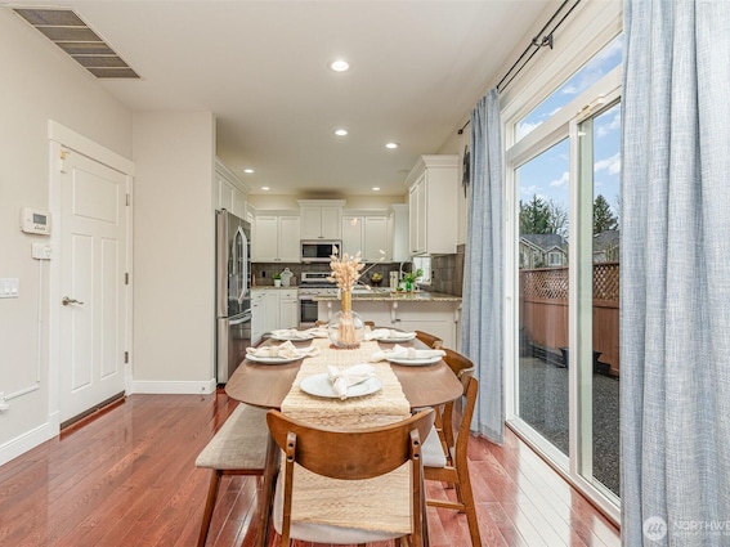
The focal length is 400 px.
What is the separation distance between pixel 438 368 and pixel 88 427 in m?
2.75

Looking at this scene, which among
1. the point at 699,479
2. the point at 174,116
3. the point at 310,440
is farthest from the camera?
the point at 174,116

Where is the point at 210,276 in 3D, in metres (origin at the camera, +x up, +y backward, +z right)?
(-0.03, -3.78, -1.50)

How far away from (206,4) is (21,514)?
2795 mm

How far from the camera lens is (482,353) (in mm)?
2881

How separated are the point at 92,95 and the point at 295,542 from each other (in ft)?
11.6

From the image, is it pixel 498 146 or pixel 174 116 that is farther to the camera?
pixel 174 116

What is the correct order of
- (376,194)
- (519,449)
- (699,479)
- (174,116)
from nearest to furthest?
1. (699,479)
2. (519,449)
3. (174,116)
4. (376,194)

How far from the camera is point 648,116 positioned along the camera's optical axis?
140 cm

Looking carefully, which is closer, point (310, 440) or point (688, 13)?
point (310, 440)

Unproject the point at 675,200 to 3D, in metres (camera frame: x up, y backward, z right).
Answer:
(0.22, -1.25, 0.94)

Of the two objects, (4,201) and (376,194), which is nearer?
(4,201)

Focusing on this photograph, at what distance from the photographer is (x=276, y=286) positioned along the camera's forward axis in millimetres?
6800

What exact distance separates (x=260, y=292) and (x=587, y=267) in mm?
4943

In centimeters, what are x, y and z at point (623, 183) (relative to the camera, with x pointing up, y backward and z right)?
(33, -151, 95)

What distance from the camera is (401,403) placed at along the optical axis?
1.23 metres

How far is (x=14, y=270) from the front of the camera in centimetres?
237

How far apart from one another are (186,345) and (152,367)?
0.38 meters

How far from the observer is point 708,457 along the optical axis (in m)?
1.21

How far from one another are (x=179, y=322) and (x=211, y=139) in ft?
5.86

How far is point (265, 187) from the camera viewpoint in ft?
22.9

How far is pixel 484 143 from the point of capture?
2934 mm

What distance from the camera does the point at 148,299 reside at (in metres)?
3.72
